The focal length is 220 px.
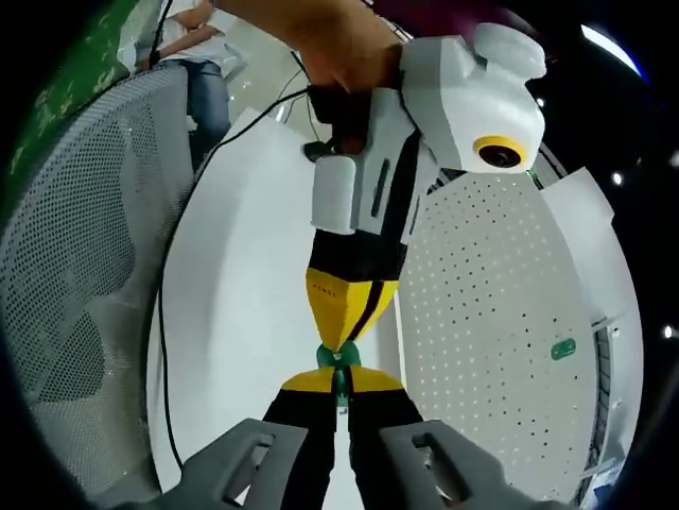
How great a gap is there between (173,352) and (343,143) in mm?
247

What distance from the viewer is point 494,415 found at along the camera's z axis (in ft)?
0.771

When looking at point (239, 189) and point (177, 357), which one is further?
point (239, 189)

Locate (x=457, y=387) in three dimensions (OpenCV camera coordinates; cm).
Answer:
(19.9, 21.6, 30.9)

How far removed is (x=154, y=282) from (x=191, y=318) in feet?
0.209

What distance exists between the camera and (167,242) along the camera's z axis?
0.212 m

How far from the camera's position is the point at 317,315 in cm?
11.0

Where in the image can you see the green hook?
(337, 371)

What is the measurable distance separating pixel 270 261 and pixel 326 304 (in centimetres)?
22.4

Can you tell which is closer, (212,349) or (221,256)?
(212,349)

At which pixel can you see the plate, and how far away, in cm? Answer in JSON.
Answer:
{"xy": [499, 319], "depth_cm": 29.5}

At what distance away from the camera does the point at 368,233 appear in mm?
97

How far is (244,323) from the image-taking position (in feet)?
0.811

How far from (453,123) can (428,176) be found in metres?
0.055

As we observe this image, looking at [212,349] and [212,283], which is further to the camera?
[212,283]

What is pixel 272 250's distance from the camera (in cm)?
31.6

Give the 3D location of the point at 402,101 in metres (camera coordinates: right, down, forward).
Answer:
(0.026, -0.069, 0.075)

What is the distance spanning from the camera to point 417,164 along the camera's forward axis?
0.113m

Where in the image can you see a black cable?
(162, 332)

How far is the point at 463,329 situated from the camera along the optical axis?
340mm
